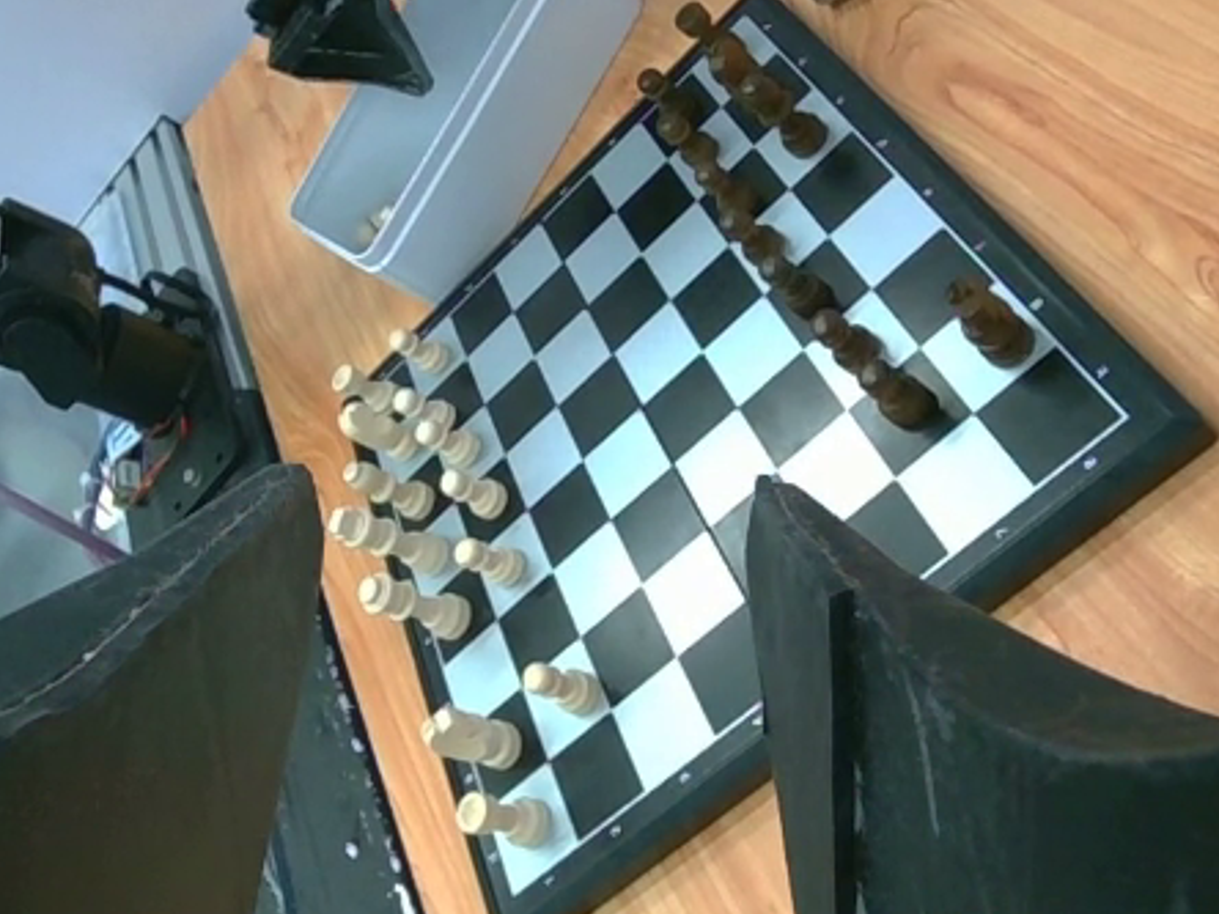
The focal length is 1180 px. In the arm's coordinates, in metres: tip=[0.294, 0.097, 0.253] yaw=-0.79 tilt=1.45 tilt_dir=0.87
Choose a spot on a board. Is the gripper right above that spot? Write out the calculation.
Board: pixel (649, 391)
Where the gripper would land: (1103, 792)
Error right in the image ~ -0.132 m
Error up in the image ~ 0.162 m
Image right, in the arm's axes = (cos(yaw), sin(yaw)) = (cos(-0.79), sin(-0.79)) = (0.704, -0.710)
Image up, in the arm's axes = (-sin(yaw), cos(yaw)) = (0.710, 0.704)
Move = error right * image right + error up * image up = -0.132 * (0.704, -0.710) + 0.162 * (0.710, 0.704) = (0.022, 0.208) m
Goal = tip + move = (0.294, 0.097) + (0.022, 0.208) = (0.316, 0.305) m
Length of the move = sqrt(0.022**2 + 0.208**2) = 0.209 m
Lined up (within 0.02 m)? 0.209 >= 0.02, so no
